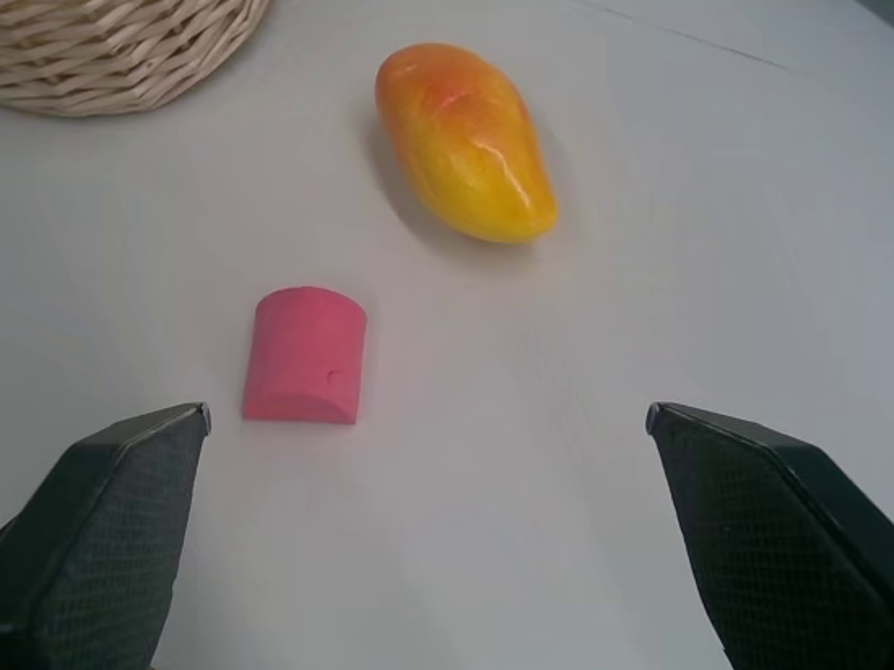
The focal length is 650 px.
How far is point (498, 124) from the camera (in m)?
0.26
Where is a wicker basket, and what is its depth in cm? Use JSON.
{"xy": [70, 47], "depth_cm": 27.5}
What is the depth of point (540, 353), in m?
0.26
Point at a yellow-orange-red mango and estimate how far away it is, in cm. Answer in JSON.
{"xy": [457, 121], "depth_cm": 25.6}
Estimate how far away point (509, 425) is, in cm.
24.7
